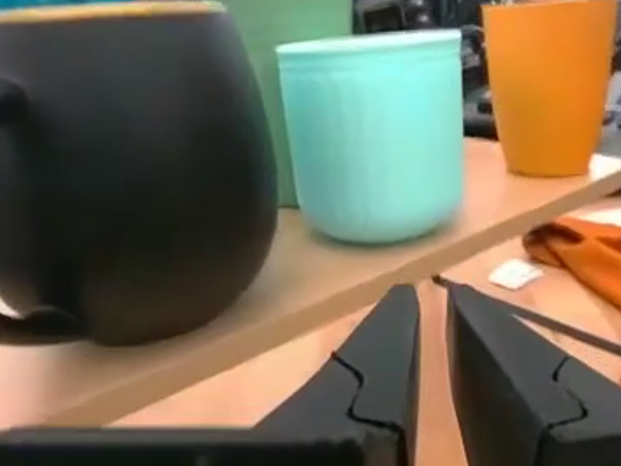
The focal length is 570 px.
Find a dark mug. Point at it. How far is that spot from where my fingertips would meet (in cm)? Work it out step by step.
Where the fingertips would meet: pixel (433, 313), depth ≈ 11.0 cm
Dark mug: pixel (88, 115), depth ≈ 15.5 cm
Ahead = object depth - fingertip depth = 15.5 - 11.0 = 4.5 cm
Right of the fingertips ≈ -9.0 cm
Down from the fingertips ≈ -4.6 cm
Total distance = √(ahead² + right² + down²) = √(4.5² + (-9.0)² + (-4.6)²) = 11.1 cm
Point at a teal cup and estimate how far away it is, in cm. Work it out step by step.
Location: (370, 85)
Edge pixels: (368, 36), (387, 243)
Apparent size = √((387 - 368)² + (243 - 36)²) = 208 px
True size ≈ 9.2 cm
Depth = focal length · true size / apparent size = 570 · 9.2 / 208 = 25.2 cm
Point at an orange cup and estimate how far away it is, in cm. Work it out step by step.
Location: (549, 43)
Edge pixels: (549, 2), (549, 176)
Apparent size = 176 - 2 = 174 px
True size ≈ 10.5 cm
Depth = focal length · true size / apparent size = 570 · 10.5 / 174 = 34.4 cm
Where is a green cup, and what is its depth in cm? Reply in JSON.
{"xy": [289, 9], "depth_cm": 29.1}
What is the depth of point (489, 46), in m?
0.35
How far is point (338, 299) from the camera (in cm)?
23.1
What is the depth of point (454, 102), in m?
0.26
